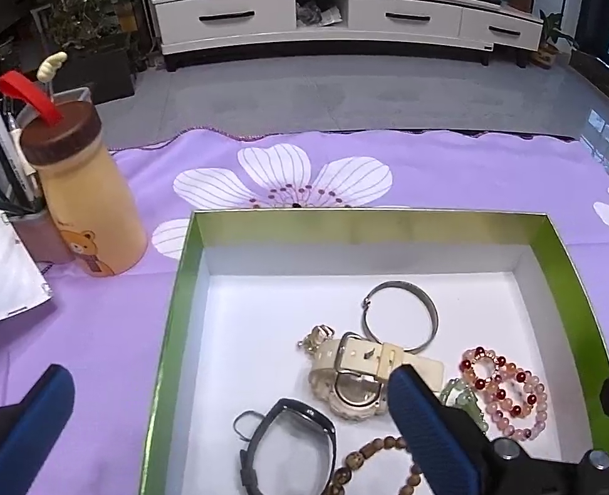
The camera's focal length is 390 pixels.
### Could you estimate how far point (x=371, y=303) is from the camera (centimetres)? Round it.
29 centimetres

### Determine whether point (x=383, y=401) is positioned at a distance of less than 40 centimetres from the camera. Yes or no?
yes

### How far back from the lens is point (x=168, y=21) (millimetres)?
1362 millimetres

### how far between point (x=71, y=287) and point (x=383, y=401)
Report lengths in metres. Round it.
0.26 metres

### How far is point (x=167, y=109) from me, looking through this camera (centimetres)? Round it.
135 centimetres

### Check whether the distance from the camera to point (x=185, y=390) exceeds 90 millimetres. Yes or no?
yes

